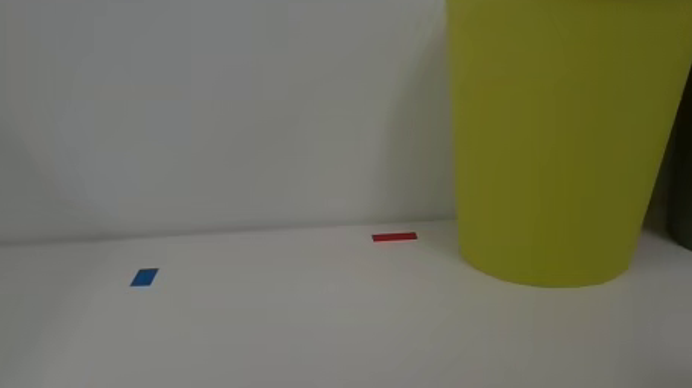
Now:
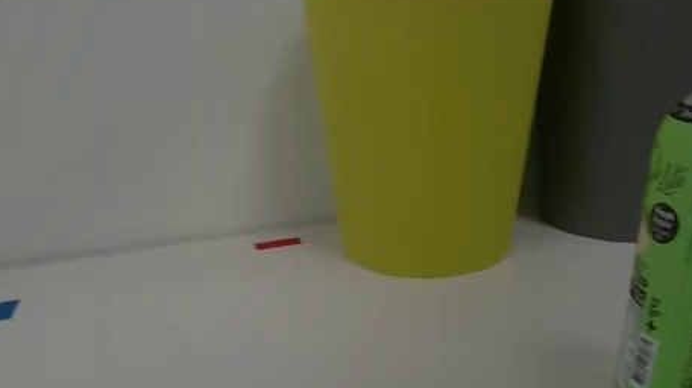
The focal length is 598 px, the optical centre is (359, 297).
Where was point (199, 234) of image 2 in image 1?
[321, 221]
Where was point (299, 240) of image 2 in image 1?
[416, 235]
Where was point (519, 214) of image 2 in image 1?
[644, 230]
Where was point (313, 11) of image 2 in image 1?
[454, 17]
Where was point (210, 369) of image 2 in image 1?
[322, 353]
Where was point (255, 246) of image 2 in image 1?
[372, 237]
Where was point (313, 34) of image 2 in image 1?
[451, 38]
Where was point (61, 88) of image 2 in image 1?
[212, 78]
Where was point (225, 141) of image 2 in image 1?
[354, 135]
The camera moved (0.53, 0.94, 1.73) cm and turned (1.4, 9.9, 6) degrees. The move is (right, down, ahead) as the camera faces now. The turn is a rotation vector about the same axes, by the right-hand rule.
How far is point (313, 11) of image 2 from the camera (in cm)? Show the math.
Match in image 1: (454, 17)
Lens distortion: small
Corrected for the turn = (454, 17) rotated by (-1.4, -9.9, -6) degrees = (321, 34)
Shift in y = 34 - 11 = 23 px
Pixels from centre = 34 - 297 = -263 px
Depth = (focal length * move down - pixels from centre * move ahead) / shift = (598 * 0.94 - (-263) * 1.73) / 23 = (562.12 - (-454.99)) / 23 = 1017.11 / 23 = 44.2 cm
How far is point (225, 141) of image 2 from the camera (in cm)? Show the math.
Match in image 1: (354, 135)
Lens distortion: small
Corrected for the turn = (354, 135) rotated by (-1.4, -9.9, -6) degrees = (233, 155)
Shift in y = 155 - 141 = 14 px
Pixels from centre = 155 - 297 = -142 px
Depth = (focal length * move down - pixels from centre * move ahead) / shift = (598 * 0.94 - (-142) * 1.73) / 14 = (562.12 - (-245.66)) / 14 = 807.78 / 14 = 57.7 cm
